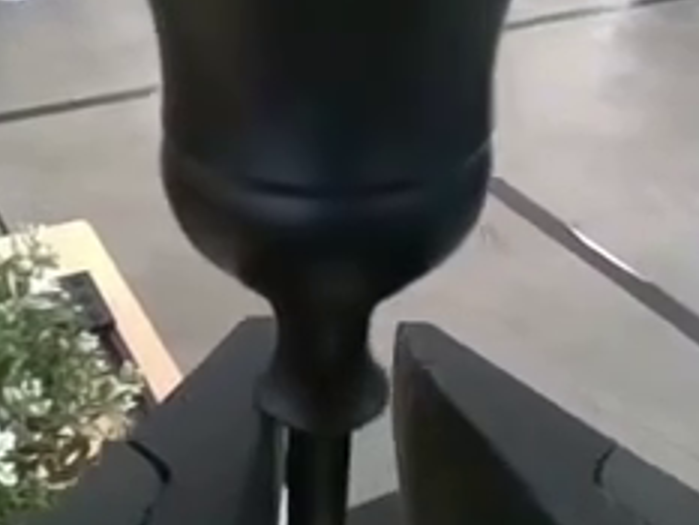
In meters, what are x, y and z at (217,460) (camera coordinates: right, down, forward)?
(-0.010, 0.014, 0.072)

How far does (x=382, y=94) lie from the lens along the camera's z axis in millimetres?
76

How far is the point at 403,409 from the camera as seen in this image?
0.102m

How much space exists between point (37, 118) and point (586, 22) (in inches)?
79.39

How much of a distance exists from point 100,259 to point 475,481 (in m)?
0.618

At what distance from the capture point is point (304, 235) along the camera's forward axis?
81mm

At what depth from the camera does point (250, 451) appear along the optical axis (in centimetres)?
7.5

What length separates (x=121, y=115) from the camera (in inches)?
110.52

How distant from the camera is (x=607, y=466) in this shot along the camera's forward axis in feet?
0.245

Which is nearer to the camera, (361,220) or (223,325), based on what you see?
(361,220)

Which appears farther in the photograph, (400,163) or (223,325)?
(223,325)

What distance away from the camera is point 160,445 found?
0.074 meters

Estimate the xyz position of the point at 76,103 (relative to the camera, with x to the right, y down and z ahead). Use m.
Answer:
(-0.824, -0.479, 2.847)

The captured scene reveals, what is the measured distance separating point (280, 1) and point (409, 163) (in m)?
0.018

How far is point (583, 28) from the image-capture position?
3551 millimetres

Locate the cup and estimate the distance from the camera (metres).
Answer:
(331, 7), 0.071 metres

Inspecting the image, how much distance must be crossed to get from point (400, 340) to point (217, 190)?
0.032 meters

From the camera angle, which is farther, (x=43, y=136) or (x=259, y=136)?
(x=43, y=136)
